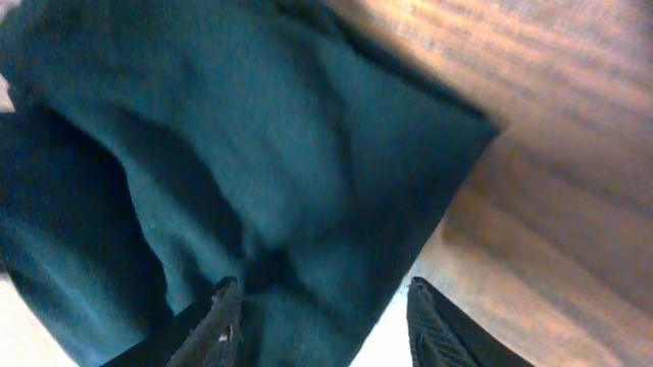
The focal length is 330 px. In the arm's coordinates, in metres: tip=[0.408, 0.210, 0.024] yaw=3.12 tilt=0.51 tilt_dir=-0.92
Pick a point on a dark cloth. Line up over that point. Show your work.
Dark cloth: at (230, 146)
Going straight down, the gripper lands at: (351, 271)
Error right in the image ≈ -0.052 m
Error up in the image ≈ 0.048 m
Image right, in the arm's axes = (cos(yaw), sin(yaw)) = (cos(3.12), sin(3.12)) = (-1.000, 0.022)
Image up, in the arm's axes = (-sin(yaw), cos(yaw)) = (-0.022, -1.000)
Move = error right × image right + error up × image up = -0.052 × (-1.000, 0.022) + 0.048 × (-0.022, -1.000) = (0.051, -0.049) m
Goal = tip + move = (0.408, 0.210) + (0.051, -0.049) = (0.459, 0.161) m
Distance to move = √(0.051² + (-0.049)²) = 0.071 m
Lined up to begin with (within 0.02 m)? 0.071 ≥ 0.02, so no
